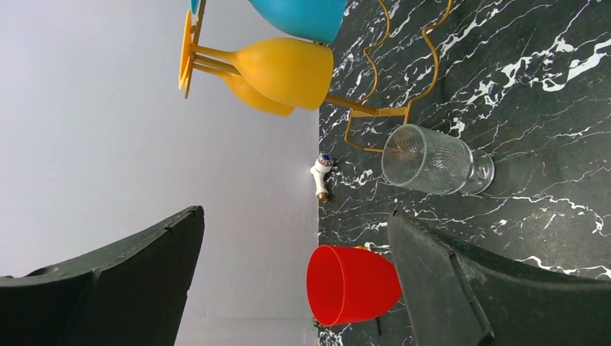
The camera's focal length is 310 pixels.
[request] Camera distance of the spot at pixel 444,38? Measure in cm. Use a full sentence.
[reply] Measured from the camera, the spot at pixel 444,38 is 45.3 centimetres away.
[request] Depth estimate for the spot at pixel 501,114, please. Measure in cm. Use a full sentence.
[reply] In camera coordinates, the spot at pixel 501,114 has a depth of 35.6 centimetres.
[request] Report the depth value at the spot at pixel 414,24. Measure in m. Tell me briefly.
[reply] The spot at pixel 414,24 sits 0.518 metres from the camera.
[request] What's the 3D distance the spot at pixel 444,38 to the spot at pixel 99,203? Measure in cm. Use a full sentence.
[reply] The straight-line distance between the spot at pixel 444,38 and the spot at pixel 99,203 is 62.6 centimetres.
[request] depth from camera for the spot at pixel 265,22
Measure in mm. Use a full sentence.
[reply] In this image, the depth of the spot at pixel 265,22 is roughly 827 millimetres.
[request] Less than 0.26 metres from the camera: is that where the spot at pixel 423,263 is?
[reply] Yes
